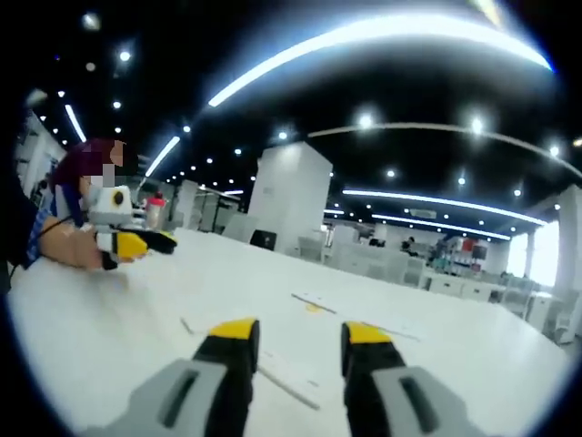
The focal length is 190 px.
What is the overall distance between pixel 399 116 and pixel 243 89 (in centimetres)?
238.8

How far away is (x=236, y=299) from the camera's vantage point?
329 millimetres

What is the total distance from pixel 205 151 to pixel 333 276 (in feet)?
15.54

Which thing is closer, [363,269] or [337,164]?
[363,269]

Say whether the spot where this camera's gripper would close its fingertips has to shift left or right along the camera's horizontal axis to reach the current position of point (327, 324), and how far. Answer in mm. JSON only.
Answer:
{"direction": "right", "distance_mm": 41}

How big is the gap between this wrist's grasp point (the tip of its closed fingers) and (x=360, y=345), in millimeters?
55

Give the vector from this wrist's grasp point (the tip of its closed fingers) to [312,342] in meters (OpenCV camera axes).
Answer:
(0.010, 0.095, 0.103)

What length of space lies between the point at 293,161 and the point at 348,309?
3146 mm

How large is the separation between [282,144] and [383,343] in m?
3.88

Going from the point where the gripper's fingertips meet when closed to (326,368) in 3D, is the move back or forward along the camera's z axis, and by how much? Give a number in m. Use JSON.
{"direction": "forward", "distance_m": 0.046}

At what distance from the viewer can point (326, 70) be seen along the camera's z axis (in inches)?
68.54

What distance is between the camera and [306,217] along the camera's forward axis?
11.264 ft

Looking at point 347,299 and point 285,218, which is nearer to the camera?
point 347,299

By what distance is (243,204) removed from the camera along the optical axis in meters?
5.41

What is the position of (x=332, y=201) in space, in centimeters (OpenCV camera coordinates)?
(103.8, -91.3, 550.6)

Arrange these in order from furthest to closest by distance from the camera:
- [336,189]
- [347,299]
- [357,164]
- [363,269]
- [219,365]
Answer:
[336,189] → [357,164] → [363,269] → [347,299] → [219,365]

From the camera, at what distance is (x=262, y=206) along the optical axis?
11.231 ft

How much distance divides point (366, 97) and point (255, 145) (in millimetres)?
2526

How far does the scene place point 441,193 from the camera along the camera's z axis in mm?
3899

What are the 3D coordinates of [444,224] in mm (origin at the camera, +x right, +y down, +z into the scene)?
(4689, -269, 4784)

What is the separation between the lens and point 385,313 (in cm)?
38.4

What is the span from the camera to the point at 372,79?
5.581 feet

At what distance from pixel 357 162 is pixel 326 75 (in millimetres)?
2328

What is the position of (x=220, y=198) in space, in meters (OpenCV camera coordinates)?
(-2.425, -1.105, 5.678)

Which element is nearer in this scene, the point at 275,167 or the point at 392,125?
the point at 392,125

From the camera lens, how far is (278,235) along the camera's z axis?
3.08 metres

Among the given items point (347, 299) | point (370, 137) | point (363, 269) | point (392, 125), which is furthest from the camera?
point (370, 137)
